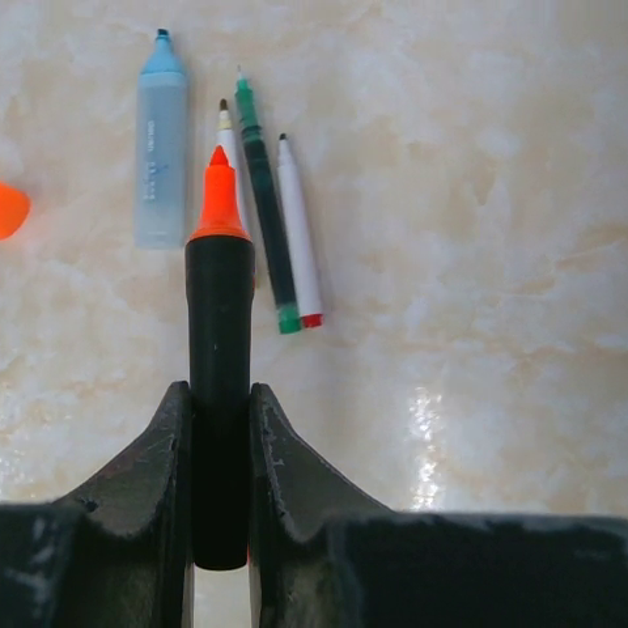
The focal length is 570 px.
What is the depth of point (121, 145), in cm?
27.0
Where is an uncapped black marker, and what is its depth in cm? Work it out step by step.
Location: (220, 301)
Edges: (219, 147), (219, 569)
Span in the image = 569 - 147 = 422 px
Actual span ≈ 10.1 cm
Depth = focal length · actual span / span in the image = 570 · 10.1 / 422 = 13.6 cm
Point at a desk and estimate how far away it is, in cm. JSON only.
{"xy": [499, 393], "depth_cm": 23.0}
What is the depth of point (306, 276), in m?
0.240
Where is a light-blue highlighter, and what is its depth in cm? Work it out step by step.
Location: (161, 144)
Edges: (136, 139), (186, 139)
Span in the image = 186 - 136 = 50 px
Actual span ≈ 2.2 cm
Depth = focal length · actual span / span in the image = 570 · 2.2 / 50 = 25.1 cm
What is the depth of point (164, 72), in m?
0.254
